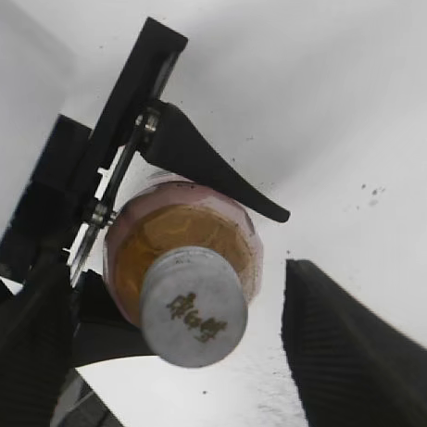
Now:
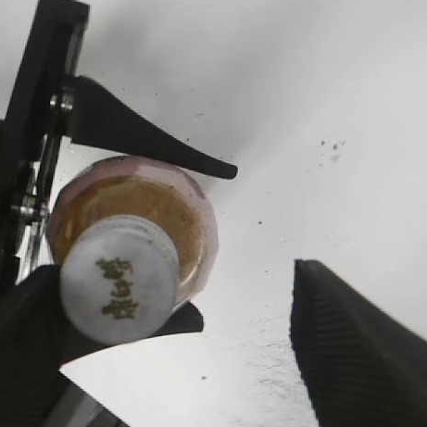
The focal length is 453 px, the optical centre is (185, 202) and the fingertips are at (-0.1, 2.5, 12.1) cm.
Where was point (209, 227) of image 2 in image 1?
[260, 268]
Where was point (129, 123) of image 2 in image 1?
[203, 155]
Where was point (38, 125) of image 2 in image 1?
[119, 139]
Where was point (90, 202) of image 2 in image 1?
[160, 223]
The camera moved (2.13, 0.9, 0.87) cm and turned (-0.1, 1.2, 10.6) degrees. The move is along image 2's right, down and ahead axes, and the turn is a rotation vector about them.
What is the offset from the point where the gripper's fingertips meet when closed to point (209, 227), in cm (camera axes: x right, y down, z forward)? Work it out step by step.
In image 1: (260, 268)
Lens distortion: small
Corrected for the turn = (260, 268) rotated by (0.1, -1.2, -10.6) degrees = (261, 253)
Parallax in x = 261 - 209 = 52 px
Pixels from centre = 261 - 185 = 76 px
Depth = (focal length · move right - pixels from centre · move ahead) / parallax = (453 · 2.13 - 76 · 0.87) / 52 = (964.89 - 66.12) / 52 = 898.77 / 52 = 17.3 cm
Right of the camera = (x - centre x) · depth / focal length = (209 - 185) · 17.3 / 453 = 0.9 cm
Down from the camera = (y - centre y) · depth / focal length = (227 - 202) · 17.3 / 453 = 1.0 cm
From the fingertips = (right, down, depth) - fingertips = (0.9, 1.0, 17.3) - (-0.1, 2.5, 12.1) = (1.0, -1.5, 5.2) cm
Between the fingers? no
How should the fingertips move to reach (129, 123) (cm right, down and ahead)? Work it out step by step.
In image 1: (203, 155)
Lens distortion: small
Corrected for the turn = (203, 155) rotated by (0.1, -1.2, -10.6) degrees = (185, 153)
Parallax in x = 185 - 129 = 56 px
Pixels from centre = 185 - 185 = 0 px
Depth = (focal length · move right - pixels from centre · move ahead) / parallax = (453 · 2.13 - 0 · 0.87) / 56 = (964.89 - 0) / 56 = 964.89 / 56 = 17.2 cm
Right of the camera = (x - centre x) · depth / focal length = (129 - 185) · 17.2 / 453 = -2.1 cm
Down from the camera = (y - centre y) · depth / focal length = (123 - 202) · 17.2 / 453 = -3.0 cm
From the fingertips = (right, down, depth) - fingertips = (-2.1, -3.0, 17.2) - (-0.1, 2.5, 12.1) = (-2.0, -5.5, 5.1) cm
Between the fingers? no
